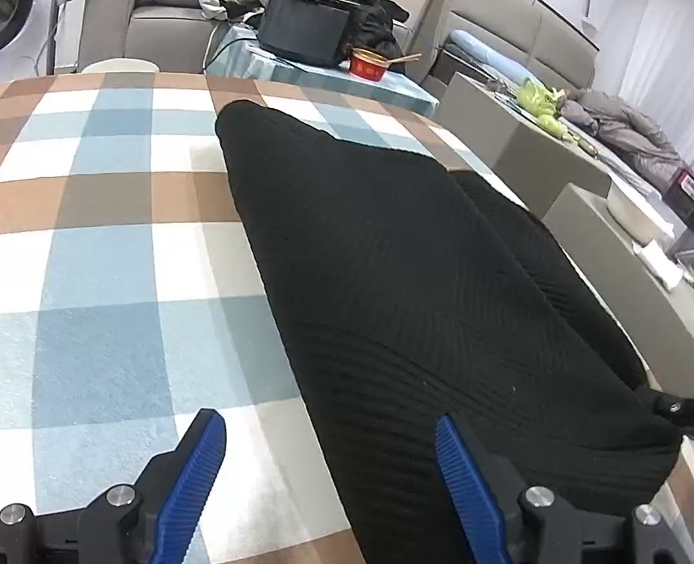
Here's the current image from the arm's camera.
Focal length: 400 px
Query: Where in the image can you see a red bowl?
Result: (368, 64)
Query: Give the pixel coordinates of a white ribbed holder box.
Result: This image doesn't seem to have a white ribbed holder box in it.
Query: Point to a grey sofa.
Result: (161, 18)
